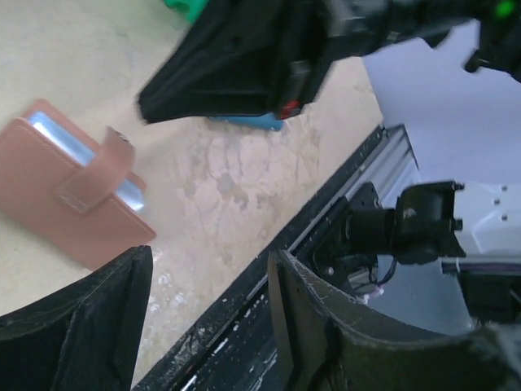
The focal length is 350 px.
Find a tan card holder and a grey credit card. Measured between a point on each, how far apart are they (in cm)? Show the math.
Tan card holder: at (55, 193), depth ≈ 22.5 cm
Grey credit card: at (58, 134), depth ≈ 22.8 cm
Gap across the image ≈ 3.8 cm
Depth gap = 22.8 - 22.5 = 0.3 cm
Distance = √(gap across the image² + depth gap²) = √(3.8² + 0.3²) = 3.8 cm
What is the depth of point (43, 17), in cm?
26.5
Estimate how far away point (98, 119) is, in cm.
28.5
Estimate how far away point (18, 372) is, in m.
0.053
